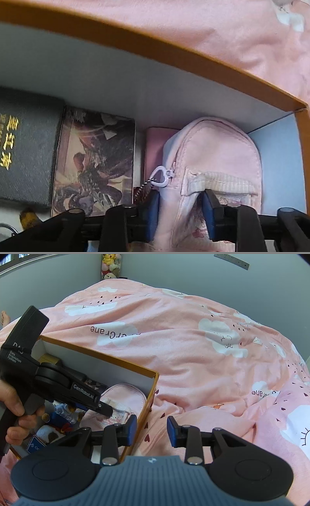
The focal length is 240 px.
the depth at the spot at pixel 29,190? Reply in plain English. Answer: The distance between the camera and the spot at pixel 29,190 comes out to 5.1 inches.
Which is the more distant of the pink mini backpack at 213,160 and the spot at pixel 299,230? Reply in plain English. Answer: For the pink mini backpack at 213,160 versus the spot at pixel 299,230, the deeper object is the pink mini backpack at 213,160.
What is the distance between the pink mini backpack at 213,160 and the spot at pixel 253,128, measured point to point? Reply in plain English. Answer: The distance from the pink mini backpack at 213,160 to the spot at pixel 253,128 is 2.1 inches.
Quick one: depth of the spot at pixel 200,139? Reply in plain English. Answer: Seen from the camera, the spot at pixel 200,139 lies at a depth of 6.5 inches.
